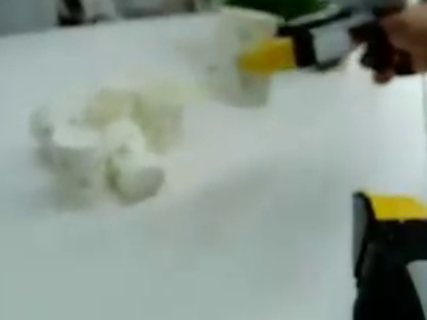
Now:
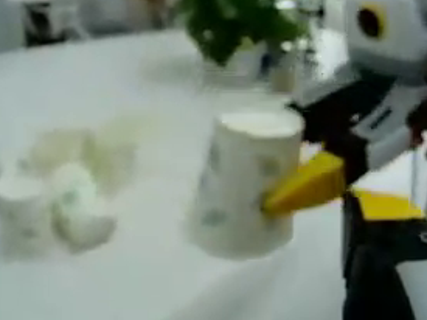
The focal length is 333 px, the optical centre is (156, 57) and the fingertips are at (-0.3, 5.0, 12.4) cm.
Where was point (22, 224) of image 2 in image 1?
[77, 173]
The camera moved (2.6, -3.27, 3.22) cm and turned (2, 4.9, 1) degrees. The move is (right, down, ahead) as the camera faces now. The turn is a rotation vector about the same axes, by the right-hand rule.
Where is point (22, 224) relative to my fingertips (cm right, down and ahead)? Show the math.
In image 1: (77, 173)
Lens distortion: too large to triangulate
Depth ≈ 28.9 cm
Right of the camera ≈ -13.7 cm
Down from the camera ≈ 17.1 cm
Offset = (right, down, depth) - fingertips = (-13.7, 17.1, 28.9) - (-0.3, 5.0, 12.4) = (-13.4, 12.1, 16.5) cm
Between the fingers? no
